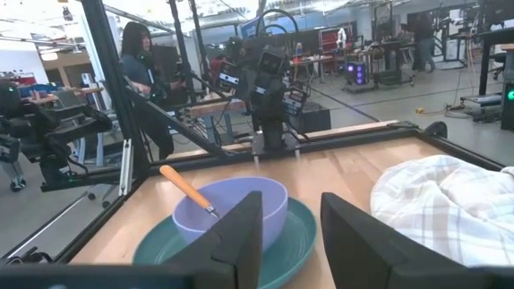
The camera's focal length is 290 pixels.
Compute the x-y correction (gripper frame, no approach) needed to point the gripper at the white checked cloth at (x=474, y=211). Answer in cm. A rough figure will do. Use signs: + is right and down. (23, 12)
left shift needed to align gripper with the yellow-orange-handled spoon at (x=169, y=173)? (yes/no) yes
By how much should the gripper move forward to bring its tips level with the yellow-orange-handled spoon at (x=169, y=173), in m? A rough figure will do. 0.28
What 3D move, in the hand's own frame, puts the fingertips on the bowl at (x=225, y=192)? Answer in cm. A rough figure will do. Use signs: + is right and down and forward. (-7, 15, 30)
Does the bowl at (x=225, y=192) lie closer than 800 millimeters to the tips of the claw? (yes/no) yes
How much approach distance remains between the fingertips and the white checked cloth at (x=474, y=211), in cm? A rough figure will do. 20
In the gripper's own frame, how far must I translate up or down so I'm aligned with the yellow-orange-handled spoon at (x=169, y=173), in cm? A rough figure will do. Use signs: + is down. 11
